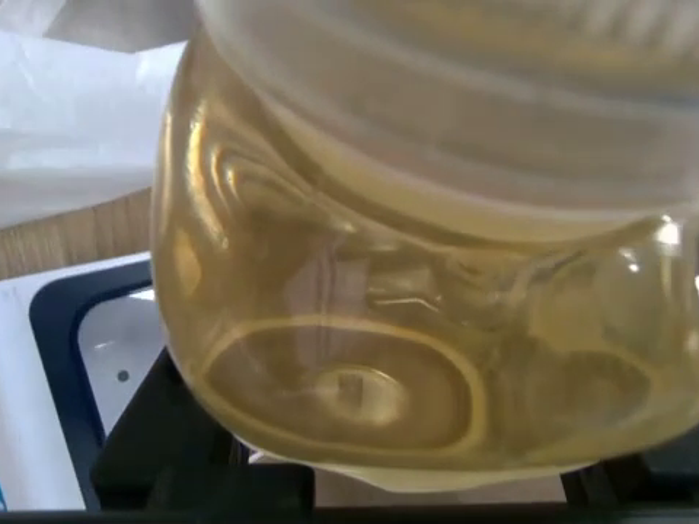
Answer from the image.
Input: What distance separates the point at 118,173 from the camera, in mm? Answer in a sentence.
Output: Looking through the camera, the point at 118,173 is about 175 millimetres away.
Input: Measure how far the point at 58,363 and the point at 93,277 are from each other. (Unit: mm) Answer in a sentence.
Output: The straight-line distance between the point at 58,363 and the point at 93,277 is 31 millimetres.
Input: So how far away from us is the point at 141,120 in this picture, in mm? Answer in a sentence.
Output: From the lens, the point at 141,120 is about 183 millimetres away.
